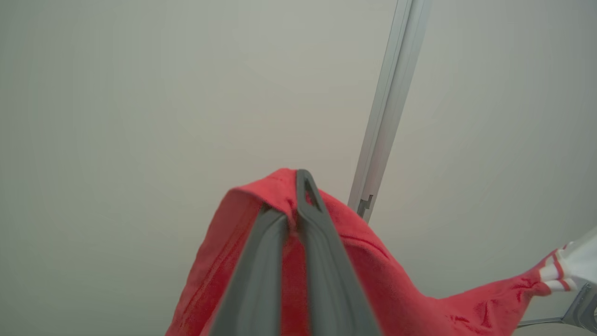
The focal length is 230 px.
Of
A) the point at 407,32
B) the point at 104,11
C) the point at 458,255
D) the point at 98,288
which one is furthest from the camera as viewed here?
the point at 458,255

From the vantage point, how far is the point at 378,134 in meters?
0.449

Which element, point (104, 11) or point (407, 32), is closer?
point (104, 11)

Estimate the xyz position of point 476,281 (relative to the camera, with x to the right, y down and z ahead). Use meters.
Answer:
(0.501, 0.319, 0.639)

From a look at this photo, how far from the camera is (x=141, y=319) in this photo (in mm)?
497

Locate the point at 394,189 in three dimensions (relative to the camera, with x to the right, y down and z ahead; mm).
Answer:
(207, 46, 495)

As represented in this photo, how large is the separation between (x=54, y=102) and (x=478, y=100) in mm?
775

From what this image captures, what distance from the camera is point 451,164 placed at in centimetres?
50.1

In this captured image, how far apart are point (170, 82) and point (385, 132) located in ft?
1.292

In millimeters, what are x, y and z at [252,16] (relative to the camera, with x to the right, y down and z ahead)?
(-73, -241, 352)

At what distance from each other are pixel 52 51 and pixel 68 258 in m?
0.379

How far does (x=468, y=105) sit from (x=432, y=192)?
0.649 ft

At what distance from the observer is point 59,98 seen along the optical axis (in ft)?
1.132

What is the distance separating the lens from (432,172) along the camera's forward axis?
0.498 m

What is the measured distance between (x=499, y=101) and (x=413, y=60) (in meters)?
0.227

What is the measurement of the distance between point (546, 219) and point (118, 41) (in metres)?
1.057

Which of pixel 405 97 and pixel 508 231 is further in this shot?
pixel 508 231

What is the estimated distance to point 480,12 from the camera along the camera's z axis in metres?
0.406

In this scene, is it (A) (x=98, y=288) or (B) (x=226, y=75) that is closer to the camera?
(B) (x=226, y=75)

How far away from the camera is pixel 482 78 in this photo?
449mm

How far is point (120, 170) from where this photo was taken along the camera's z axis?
395 mm

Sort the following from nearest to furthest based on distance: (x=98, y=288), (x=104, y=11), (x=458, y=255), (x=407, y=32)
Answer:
(x=104, y=11)
(x=407, y=32)
(x=98, y=288)
(x=458, y=255)

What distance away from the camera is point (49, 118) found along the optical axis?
0.352m
